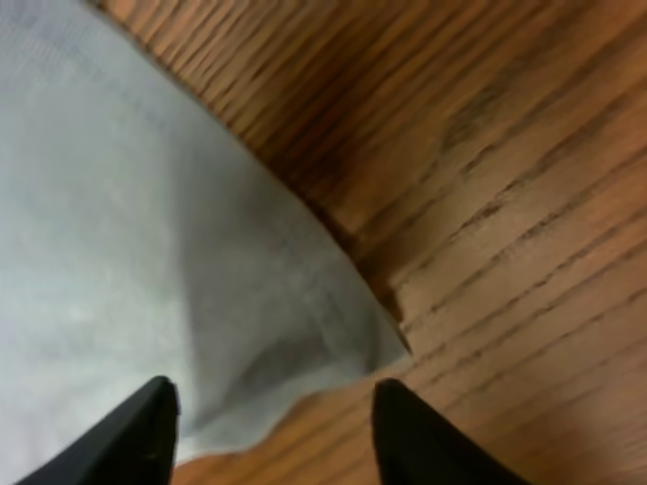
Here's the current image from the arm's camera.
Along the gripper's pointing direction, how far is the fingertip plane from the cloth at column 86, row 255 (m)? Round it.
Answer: 0.03 m.
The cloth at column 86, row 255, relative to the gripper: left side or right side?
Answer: Left.
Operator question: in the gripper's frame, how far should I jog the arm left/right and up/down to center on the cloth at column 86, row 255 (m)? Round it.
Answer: 0.05 m left, 0.02 m up.
